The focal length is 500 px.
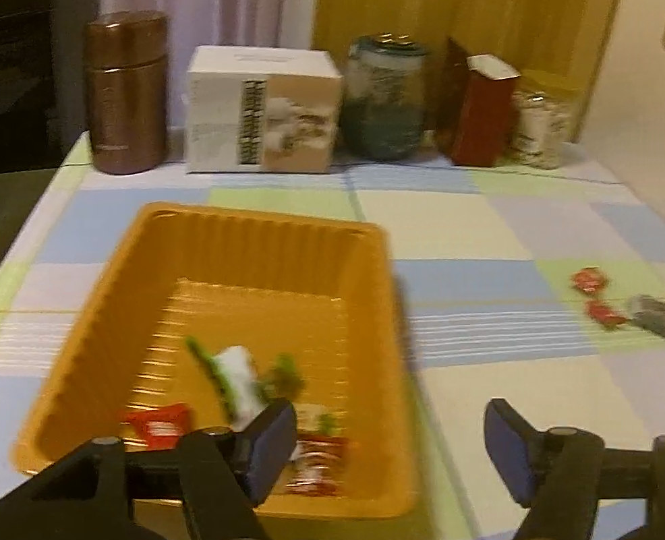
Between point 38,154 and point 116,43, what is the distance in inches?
14.99

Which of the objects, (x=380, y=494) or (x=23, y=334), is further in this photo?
(x=23, y=334)

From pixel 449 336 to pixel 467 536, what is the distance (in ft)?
0.609

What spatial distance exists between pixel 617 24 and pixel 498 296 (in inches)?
23.93

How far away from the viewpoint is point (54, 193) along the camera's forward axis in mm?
555

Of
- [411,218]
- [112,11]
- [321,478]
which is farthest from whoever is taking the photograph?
[112,11]

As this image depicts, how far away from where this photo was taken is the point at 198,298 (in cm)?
42.9

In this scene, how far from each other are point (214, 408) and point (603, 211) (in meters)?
0.588

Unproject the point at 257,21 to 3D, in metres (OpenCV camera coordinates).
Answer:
(-0.245, -0.753, 1.395)

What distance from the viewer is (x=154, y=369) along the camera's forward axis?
0.362 meters

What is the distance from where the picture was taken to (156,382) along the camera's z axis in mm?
353

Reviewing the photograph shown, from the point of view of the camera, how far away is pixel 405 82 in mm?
625

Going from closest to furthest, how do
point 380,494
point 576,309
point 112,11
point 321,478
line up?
point 380,494 < point 321,478 < point 576,309 < point 112,11

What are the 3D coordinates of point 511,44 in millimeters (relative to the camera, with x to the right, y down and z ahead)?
(282, -372, 724)

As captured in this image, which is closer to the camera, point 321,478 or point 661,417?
point 321,478

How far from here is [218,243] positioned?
431mm

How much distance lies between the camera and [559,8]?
69.1cm

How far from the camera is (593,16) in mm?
702

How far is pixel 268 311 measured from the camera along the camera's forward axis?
1.407ft

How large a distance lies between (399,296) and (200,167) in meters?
0.314

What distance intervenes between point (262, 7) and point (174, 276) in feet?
4.014

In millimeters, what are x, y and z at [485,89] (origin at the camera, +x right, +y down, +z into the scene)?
(200, -246, 626)

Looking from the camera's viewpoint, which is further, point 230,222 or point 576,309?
point 576,309
